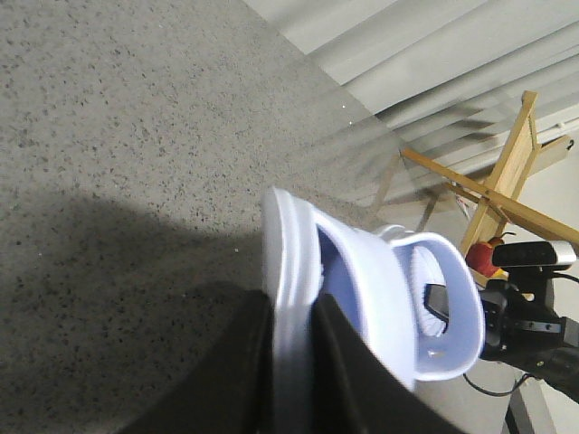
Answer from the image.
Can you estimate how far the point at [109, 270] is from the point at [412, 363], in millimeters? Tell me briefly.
Straight-line distance, the point at [412, 363] to the point at [109, 270]: 153mm.
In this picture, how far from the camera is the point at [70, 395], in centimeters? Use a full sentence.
Looking through the camera, the point at [70, 395] is about 18.5cm away.
